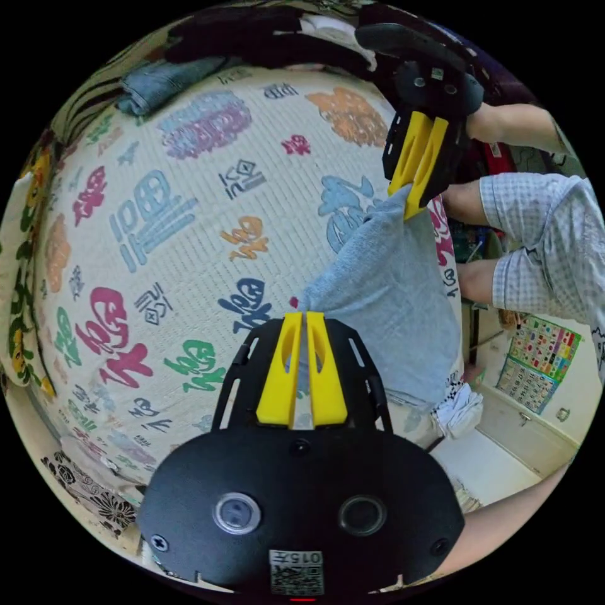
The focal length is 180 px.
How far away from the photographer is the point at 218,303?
0.938 feet

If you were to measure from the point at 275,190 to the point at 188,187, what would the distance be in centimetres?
15.6

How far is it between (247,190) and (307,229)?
12.7cm

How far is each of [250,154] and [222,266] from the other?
0.211 meters

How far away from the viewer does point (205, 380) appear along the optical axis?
1.034 feet

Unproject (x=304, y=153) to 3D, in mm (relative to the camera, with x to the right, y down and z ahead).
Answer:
(-4, -292, 257)

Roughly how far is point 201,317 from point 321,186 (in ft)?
1.064

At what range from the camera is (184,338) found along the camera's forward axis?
0.285 metres

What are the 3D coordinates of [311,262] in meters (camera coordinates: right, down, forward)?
(0.009, -0.083, 0.313)

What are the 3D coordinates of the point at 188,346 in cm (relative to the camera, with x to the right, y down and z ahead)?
(-22.4, 7.2, 29.1)

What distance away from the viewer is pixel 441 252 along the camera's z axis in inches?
15.15

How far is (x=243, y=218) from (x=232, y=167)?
103 millimetres

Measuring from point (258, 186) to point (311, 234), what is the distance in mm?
129

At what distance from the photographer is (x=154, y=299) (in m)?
0.253

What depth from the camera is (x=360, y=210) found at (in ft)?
1.030

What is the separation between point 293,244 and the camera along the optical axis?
0.298 metres

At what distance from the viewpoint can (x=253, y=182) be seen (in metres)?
0.251

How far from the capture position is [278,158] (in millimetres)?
249

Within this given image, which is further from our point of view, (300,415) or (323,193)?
(300,415)

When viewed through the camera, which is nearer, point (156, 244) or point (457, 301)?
point (156, 244)

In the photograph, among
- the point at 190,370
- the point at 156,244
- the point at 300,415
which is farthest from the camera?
the point at 300,415

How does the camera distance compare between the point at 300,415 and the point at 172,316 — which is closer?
the point at 172,316

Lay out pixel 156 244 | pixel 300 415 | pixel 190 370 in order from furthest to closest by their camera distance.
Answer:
pixel 300 415
pixel 190 370
pixel 156 244
